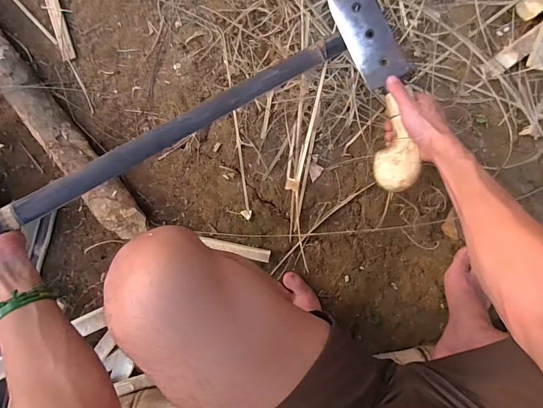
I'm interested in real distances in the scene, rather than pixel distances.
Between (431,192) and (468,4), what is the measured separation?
319 mm

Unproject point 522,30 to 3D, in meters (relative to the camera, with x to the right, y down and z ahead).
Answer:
(0.423, -0.293, 0.563)

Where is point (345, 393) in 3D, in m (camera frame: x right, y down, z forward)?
(0.084, 0.213, 0.409)

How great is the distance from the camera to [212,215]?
2.164 feet

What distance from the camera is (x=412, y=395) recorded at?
42.6cm

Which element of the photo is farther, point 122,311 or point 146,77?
point 146,77

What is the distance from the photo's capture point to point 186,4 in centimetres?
60.5

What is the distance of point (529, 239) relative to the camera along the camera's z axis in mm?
352

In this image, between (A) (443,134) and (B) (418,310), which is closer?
(A) (443,134)

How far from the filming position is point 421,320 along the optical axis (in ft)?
2.25

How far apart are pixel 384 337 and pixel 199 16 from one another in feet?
2.29

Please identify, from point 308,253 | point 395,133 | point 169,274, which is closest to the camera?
point 169,274

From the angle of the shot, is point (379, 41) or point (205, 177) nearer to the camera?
point (379, 41)

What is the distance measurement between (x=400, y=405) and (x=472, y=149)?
426mm

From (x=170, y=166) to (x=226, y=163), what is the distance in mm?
107

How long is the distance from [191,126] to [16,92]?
337mm

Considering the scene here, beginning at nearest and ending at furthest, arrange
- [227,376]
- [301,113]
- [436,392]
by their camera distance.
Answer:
[227,376] < [436,392] < [301,113]

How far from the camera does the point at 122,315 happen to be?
0.940ft

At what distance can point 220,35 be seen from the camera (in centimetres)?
60.0

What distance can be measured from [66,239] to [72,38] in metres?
0.38

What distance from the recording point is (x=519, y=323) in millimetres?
338

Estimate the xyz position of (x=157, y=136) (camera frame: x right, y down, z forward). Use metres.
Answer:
(-0.169, -0.101, 0.514)

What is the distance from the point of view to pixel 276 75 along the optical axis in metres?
0.56
